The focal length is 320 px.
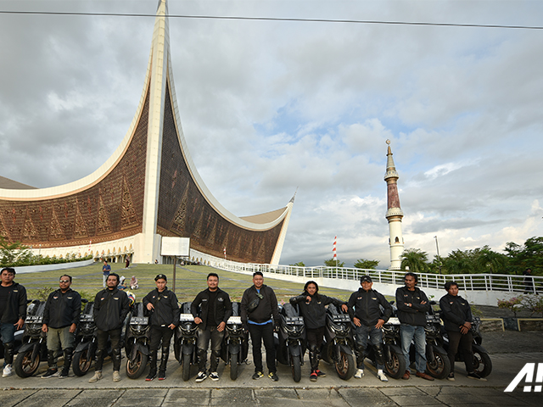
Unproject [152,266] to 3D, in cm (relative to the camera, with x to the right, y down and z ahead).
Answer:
(-834, 440, 2174)

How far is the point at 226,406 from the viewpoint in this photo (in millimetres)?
3001

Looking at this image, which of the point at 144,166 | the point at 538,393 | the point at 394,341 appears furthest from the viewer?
the point at 144,166

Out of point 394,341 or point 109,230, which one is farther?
point 109,230

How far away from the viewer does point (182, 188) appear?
3131cm

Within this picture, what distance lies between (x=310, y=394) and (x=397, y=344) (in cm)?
155

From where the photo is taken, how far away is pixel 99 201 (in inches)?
1167

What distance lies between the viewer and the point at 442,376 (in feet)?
13.3

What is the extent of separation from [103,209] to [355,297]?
30.5m

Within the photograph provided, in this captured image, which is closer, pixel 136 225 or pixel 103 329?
pixel 103 329

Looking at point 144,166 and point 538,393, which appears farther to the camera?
point 144,166

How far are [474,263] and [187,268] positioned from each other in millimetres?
21023

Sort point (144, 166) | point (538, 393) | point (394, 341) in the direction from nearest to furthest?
point (538, 393), point (394, 341), point (144, 166)

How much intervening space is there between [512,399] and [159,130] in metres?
28.2

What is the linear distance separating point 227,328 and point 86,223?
105 feet

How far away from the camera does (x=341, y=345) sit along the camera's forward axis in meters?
4.02

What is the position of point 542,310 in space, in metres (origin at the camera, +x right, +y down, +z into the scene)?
(6.02, 2.41, 7.92)

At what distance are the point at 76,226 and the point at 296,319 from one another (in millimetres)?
33484

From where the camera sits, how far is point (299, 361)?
3805 millimetres

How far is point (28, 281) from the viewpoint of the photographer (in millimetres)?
13514

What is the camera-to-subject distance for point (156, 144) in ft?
89.4

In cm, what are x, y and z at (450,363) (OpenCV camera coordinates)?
(210, 190, 408)

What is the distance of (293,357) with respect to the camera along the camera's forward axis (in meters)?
3.83
